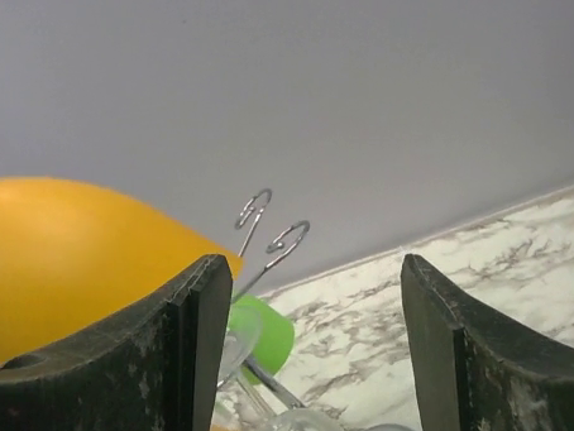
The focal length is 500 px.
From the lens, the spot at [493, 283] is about 664 mm away.
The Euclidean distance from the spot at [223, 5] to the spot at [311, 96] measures 172 mm.
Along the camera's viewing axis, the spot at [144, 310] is 103 mm out.
